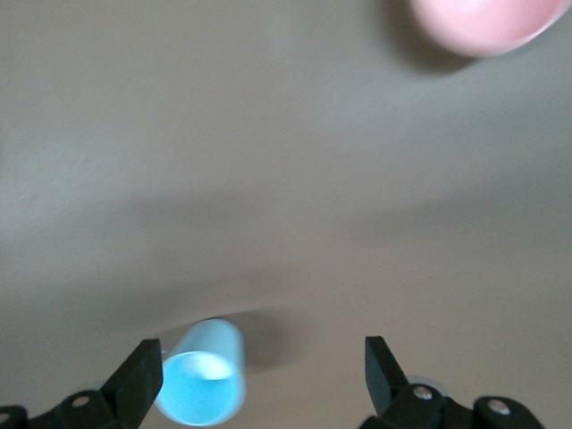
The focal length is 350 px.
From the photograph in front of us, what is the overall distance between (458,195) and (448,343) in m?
0.173

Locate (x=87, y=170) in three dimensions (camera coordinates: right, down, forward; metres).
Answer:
(-0.204, -0.046, 0.349)

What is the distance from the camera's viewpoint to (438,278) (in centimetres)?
38.1

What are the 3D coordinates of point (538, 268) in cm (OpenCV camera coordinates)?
(27.8, 5.9, 38.1)

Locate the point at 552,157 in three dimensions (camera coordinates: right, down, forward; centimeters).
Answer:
(27.6, -6.1, 35.7)

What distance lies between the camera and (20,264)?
368 mm

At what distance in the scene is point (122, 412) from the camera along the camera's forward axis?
0.373ft

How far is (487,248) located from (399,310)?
0.384 feet

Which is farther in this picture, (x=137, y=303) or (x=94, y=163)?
(x=137, y=303)

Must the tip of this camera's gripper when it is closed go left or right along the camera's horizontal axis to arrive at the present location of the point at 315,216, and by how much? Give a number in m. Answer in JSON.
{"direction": "right", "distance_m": 0.039}

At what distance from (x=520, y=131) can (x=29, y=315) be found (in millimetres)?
562

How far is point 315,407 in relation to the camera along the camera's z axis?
0.412 m

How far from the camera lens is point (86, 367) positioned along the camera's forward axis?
1.294 ft

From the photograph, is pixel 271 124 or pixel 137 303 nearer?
pixel 271 124

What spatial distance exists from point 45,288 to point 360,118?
15.05 inches

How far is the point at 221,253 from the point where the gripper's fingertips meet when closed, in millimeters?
216

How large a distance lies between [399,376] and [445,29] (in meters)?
0.307

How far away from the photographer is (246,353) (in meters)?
0.395

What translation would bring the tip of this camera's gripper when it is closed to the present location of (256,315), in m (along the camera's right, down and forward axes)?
(-0.024, 0.051, 0.222)

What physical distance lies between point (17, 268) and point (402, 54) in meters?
0.456

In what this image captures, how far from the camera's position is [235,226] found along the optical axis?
365 mm

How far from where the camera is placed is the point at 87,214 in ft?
1.175

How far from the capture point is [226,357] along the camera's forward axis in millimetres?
308

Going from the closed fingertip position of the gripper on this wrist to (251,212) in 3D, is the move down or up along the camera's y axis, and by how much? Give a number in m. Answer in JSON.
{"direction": "up", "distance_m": 0.064}

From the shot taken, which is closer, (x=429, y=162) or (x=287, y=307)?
(x=429, y=162)
